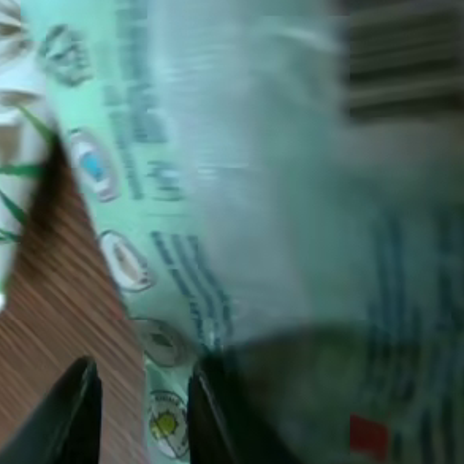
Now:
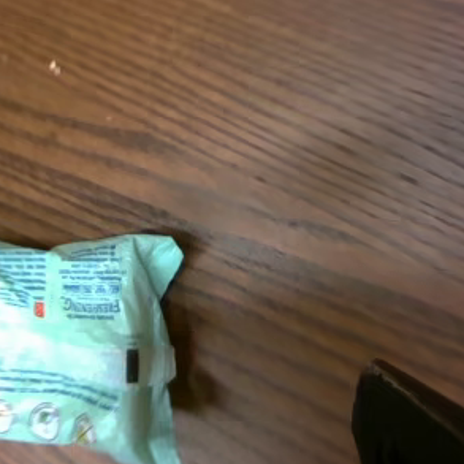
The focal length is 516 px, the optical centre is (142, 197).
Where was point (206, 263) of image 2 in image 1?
out of view
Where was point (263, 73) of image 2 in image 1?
out of view
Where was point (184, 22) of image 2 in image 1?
out of view
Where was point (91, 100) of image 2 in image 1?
out of view
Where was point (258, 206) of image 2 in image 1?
out of view
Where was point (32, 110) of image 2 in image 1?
out of view
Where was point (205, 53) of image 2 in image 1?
out of view
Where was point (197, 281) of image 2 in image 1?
out of view
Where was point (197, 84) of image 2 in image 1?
out of view
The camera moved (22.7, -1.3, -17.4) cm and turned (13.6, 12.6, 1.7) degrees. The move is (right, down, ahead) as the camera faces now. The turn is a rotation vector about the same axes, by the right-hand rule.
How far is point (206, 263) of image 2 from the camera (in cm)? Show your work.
Match in image 1: out of view, so can't triangulate
Depth by eye ≈ 18.9 cm
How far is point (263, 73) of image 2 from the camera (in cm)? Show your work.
Match in image 1: out of view, so can't triangulate
Depth by eye ≈ 18.4 cm
